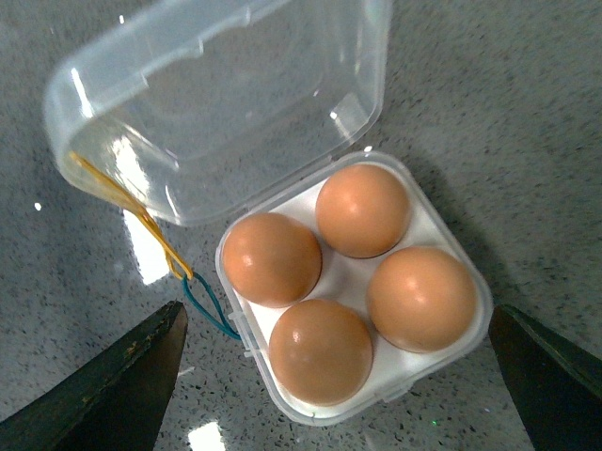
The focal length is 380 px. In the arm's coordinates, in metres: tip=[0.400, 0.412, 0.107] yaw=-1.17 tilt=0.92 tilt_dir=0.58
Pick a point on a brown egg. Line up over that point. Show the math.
Brown egg: at (322, 350)
Where the gripper would land: (346, 331)
Gap right in the picture ≈ -0.009 m
Gap up in the picture ≈ -0.007 m
Picture right, in the arm's axes = (cos(yaw), sin(yaw)) = (cos(-1.17), sin(-1.17)) = (0.390, -0.921)
Picture up, in the arm's axes = (-sin(yaw), cos(yaw)) = (0.921, 0.390)
Move = gap right × picture right + gap up × picture up = -0.009 × (0.390, -0.921) + (-0.007) × (0.921, 0.390) = (-0.010, 0.006) m
New position = tip + move = (0.400, 0.412) + (-0.010, 0.006) = (0.390, 0.418) m
Length of the move = √((-0.010)² + 0.006²) = 0.012 m
Lined up to begin with (within 0.02 m)? 0.012 < 0.02, so yes
